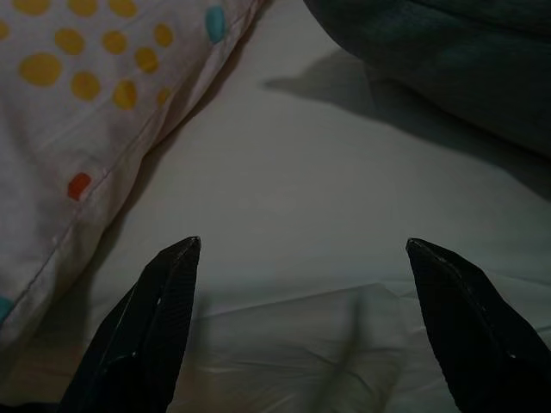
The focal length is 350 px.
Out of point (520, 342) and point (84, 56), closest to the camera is point (520, 342).
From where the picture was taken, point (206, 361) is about 183 mm away.
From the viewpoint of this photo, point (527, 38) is 159 mm away.
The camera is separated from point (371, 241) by 190 mm.
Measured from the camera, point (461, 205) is 200 mm away.
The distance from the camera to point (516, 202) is 201 mm.
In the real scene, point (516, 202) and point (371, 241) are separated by 91 mm, point to point.
